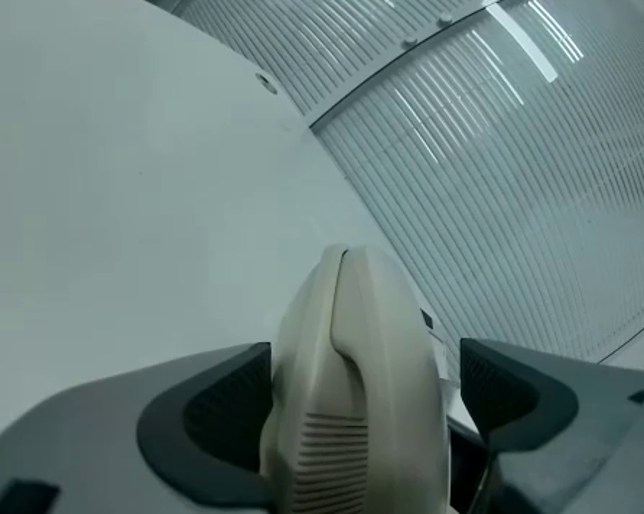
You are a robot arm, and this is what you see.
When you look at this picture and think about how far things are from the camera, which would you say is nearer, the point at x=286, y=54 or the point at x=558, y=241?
point at x=558, y=241
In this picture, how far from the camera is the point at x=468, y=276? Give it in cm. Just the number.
45.8
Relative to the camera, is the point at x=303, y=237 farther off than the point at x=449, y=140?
no
